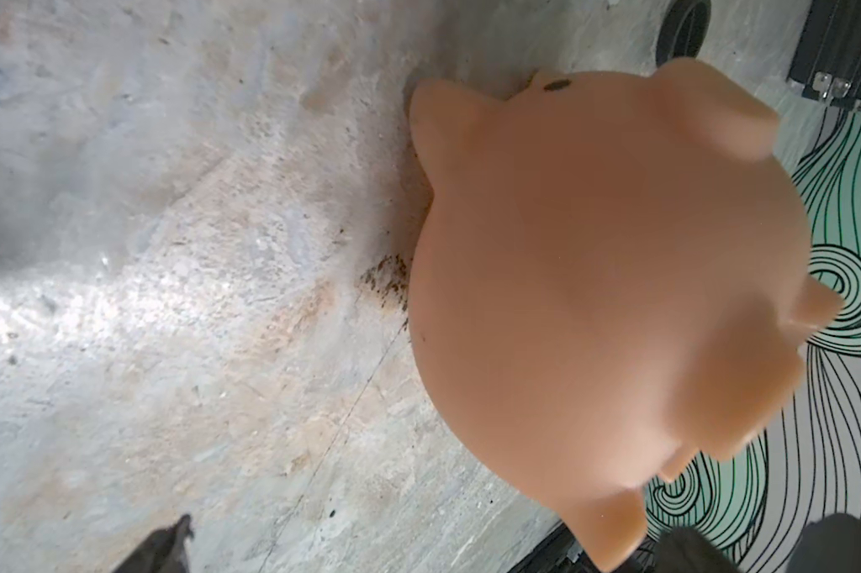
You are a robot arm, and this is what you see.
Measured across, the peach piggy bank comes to 0.115 m.
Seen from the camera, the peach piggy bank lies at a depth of 0.124 m.
